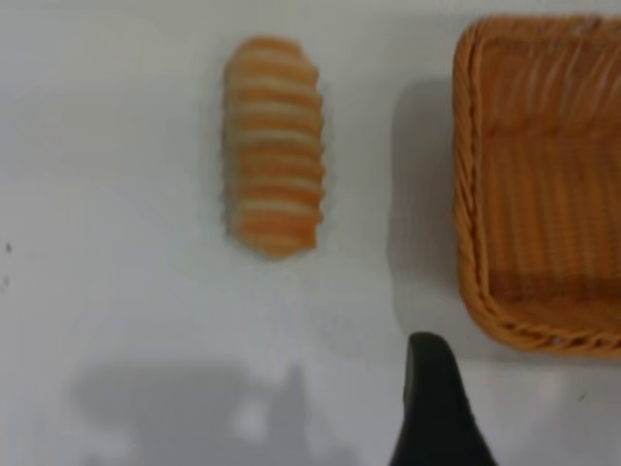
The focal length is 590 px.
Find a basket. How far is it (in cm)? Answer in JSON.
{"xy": [538, 80], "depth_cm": 40.0}
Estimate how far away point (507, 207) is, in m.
0.41
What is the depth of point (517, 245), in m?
0.41
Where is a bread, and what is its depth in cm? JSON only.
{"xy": [273, 118], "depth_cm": 36.2}
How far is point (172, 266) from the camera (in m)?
0.37
